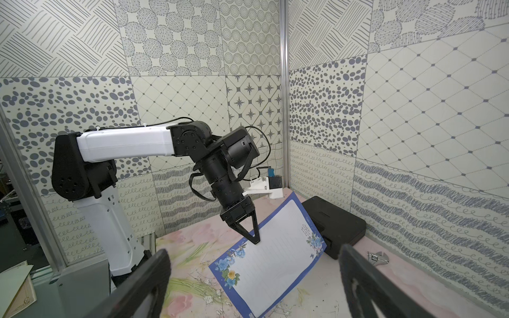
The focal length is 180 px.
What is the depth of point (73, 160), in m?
0.324
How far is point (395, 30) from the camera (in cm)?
50.4
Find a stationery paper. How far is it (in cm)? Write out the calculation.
Position in the image: (258, 272)
Opposite edges: (228, 297), (313, 223)
Apparent size = sqrt((313 - 228)**2 + (297 - 223)**2) = 113 px
Physical size ~ 23.3 cm
Depth = focal length * physical size / apparent size = 180 * 23.3 / 113 = 37.1 cm
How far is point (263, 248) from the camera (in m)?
0.392
